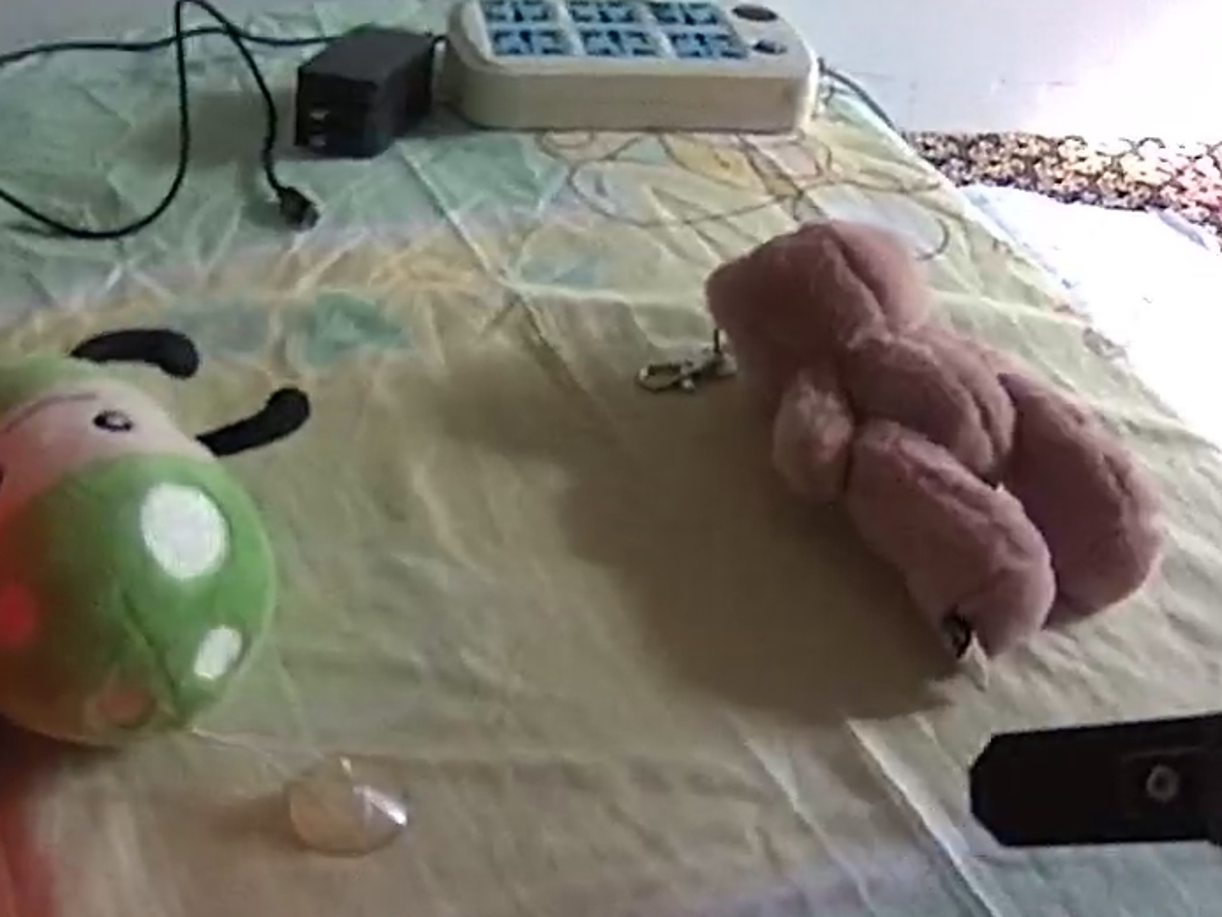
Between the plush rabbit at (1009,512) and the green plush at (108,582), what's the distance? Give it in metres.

0.230 m.

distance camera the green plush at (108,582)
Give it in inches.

10.2 in.

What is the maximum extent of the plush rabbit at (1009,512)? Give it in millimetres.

154 mm.

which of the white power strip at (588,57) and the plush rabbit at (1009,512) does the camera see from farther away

The white power strip.

